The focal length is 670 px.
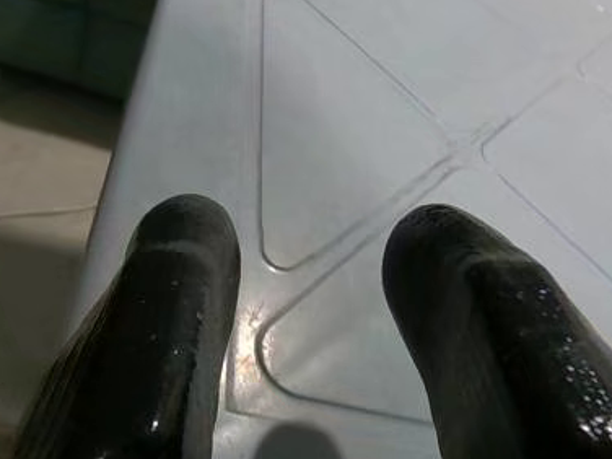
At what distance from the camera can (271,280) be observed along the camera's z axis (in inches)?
5.20

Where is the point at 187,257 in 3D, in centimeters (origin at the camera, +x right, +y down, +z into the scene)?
(-1.4, 0.3, 8.1)

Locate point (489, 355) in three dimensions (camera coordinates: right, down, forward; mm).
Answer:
(19, 13, 71)

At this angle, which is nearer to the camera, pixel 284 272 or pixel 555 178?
pixel 284 272

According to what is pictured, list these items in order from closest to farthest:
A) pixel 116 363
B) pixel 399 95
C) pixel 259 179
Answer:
pixel 116 363 < pixel 259 179 < pixel 399 95

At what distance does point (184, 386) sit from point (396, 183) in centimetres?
11.8

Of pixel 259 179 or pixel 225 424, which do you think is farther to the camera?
pixel 259 179

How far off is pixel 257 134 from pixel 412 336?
0.250 feet

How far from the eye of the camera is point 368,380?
0.124 m

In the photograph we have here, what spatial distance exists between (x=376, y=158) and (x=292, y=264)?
5.2 cm

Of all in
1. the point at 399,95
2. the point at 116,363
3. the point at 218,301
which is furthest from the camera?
the point at 399,95

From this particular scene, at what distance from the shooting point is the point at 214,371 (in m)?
0.081

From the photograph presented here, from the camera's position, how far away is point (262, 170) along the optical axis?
0.155 meters

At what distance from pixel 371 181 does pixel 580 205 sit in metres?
0.073

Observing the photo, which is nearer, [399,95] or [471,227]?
[471,227]

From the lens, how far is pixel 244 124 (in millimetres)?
165

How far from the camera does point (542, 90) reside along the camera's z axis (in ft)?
0.832

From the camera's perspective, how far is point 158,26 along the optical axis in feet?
0.612

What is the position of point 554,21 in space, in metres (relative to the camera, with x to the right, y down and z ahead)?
(0.122, -0.102, 0.322)

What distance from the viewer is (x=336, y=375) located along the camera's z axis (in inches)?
4.81

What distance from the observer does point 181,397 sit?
2.44 inches

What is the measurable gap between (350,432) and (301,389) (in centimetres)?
1.1

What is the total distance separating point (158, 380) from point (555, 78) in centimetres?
24.7
